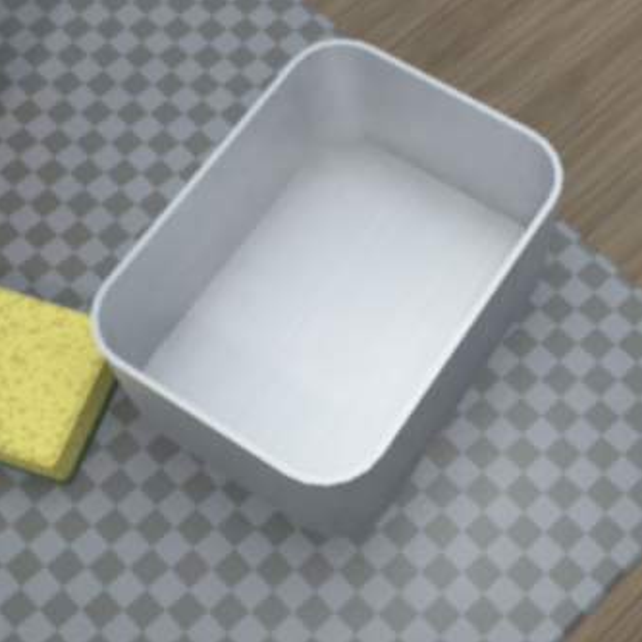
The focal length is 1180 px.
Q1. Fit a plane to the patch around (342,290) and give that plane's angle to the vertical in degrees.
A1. ~90 degrees

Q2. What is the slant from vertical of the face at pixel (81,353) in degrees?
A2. ~90 degrees

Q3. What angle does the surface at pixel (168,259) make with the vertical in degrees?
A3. ~0 degrees

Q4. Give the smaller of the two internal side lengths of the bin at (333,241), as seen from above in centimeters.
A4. ~10 cm

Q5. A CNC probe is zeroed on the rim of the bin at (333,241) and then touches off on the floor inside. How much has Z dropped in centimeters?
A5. ~6 cm

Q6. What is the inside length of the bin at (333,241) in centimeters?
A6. ~14 cm

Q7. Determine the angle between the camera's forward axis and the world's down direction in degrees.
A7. ~25 degrees

